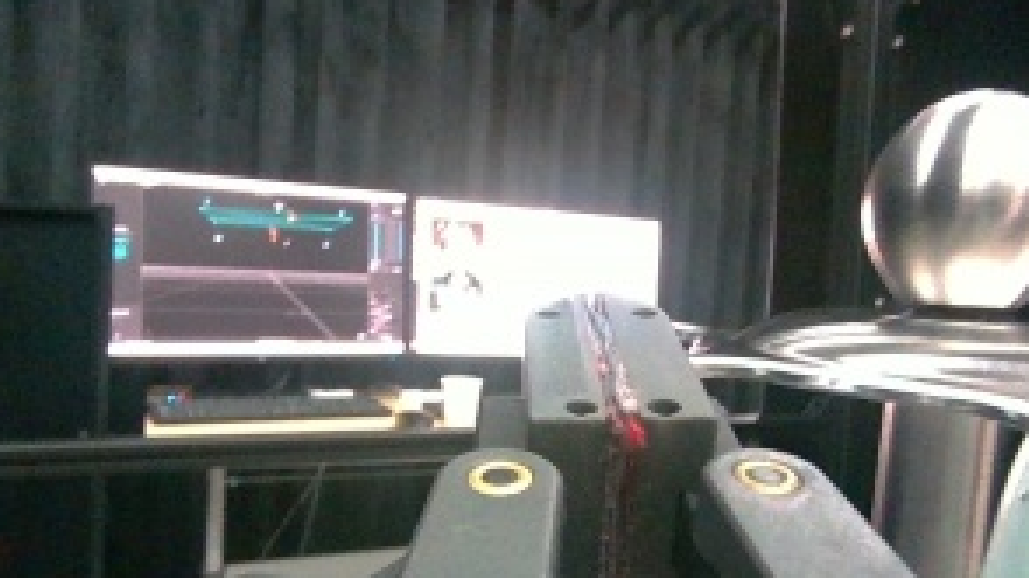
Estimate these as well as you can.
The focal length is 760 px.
Q1. In terms of real-world dimensions, which object is larger, the ball knob or the monitor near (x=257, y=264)?
1: the monitor
2: the ball knob
A1. 1: the monitor

Q2. To get the monitor over to the ball knob, would it have to go right or left in the image?
1: left
2: right
A2. 2: right

Q3. Toward the monitor: does the ball knob go closer to the camera or farther from the camera?
1: closer
2: farther
A3. 2: farther

